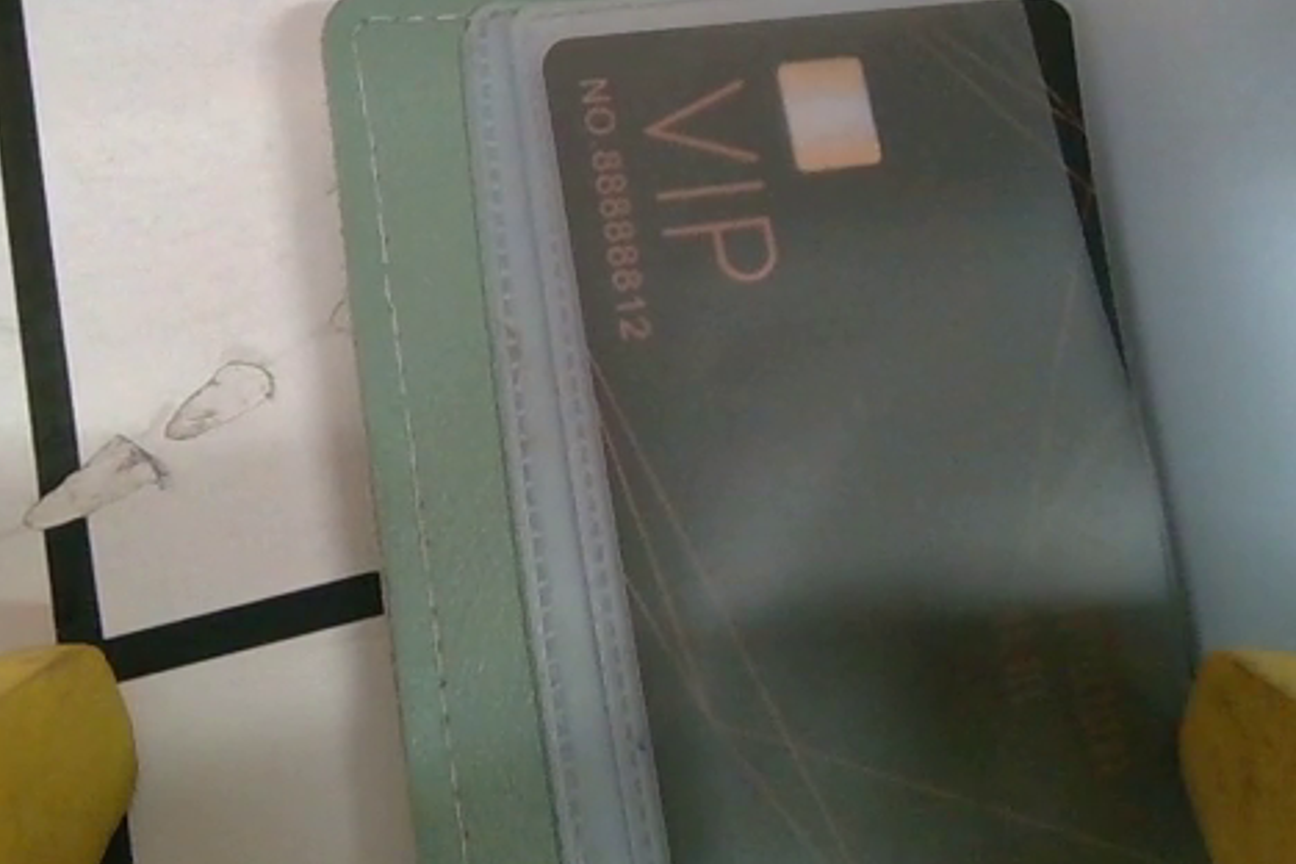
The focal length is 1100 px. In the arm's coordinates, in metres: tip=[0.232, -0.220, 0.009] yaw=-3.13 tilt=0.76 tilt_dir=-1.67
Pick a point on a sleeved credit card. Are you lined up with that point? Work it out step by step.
Sleeved credit card: pixel (859, 466)
Spot straight below the gripper: (648, 701)
Error right in the image ≈ 0.019 m
Error up in the image ≈ 0.020 m
Image right, in the arm's axes = (cos(yaw), sin(yaw)) = (cos(-3.13), sin(-3.13)) = (-1.000, -0.012)
Image up, in the arm's axes = (-sin(yaw), cos(yaw)) = (0.012, -1.000)
Move = error right · image right + error up · image up = 0.019 · (-1.000, -0.012) + 0.020 · (0.012, -1.000) = (-0.019, -0.020) m
New position = tip + move = (0.232, -0.220) + (-0.019, -0.020) = (0.213, -0.240) m
Length of the move = √((-0.019)² + (-0.020)²) = 0.028 m
Lined up (within 0.02 m)? 0.028 ≥ 0.02, so no
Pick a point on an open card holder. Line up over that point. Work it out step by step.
Open card holder: pixel (394, 466)
Spot straight below the gripper: (648, 701)
Error right in the image ≈ -0.022 m
Error up in the image ≈ 0.019 m
Image right, in the arm's axes = (cos(yaw), sin(yaw)) = (cos(-3.13), sin(-3.13)) = (-1.000, -0.012)
Image up, in the arm's axes = (-sin(yaw), cos(yaw)) = (0.012, -1.000)
Move = error right · image right + error up · image up = -0.022 · (-1.000, -0.012) + 0.019 · (0.012, -1.000) = (0.022, -0.019) m
New position = tip + move = (0.232, -0.220) + (0.022, -0.019) = (0.254, -0.239) m
Length of the move = √(0.022² + (-0.019)²) = 0.029 m
Lined up before the move (within 0.02 m)? 0.029 ≥ 0.02, so no
